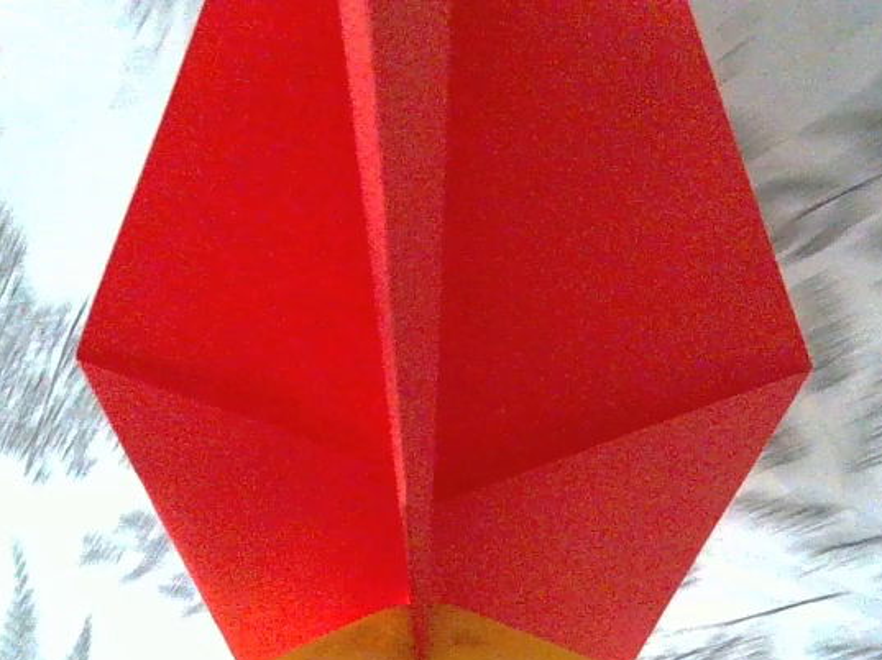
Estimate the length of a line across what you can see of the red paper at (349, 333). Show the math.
True span ~ 10.3 cm
Edges: (84, 335), (797, 332)
Apparent span = sqrt((797 - 84)**2 + (335 - 332)**2) = 713 px
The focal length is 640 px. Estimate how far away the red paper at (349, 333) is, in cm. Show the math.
Distance = focal length * true span / apparent span = 640 * 10.3 / 713 = 9.2 cm
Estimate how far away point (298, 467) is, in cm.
8.9
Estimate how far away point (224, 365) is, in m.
0.09
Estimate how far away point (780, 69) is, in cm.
11.2
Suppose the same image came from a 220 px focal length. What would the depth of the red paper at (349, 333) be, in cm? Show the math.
Distance = focal length * true span / apparent span = 220 * 10.3 / 713 = 3.2 cm
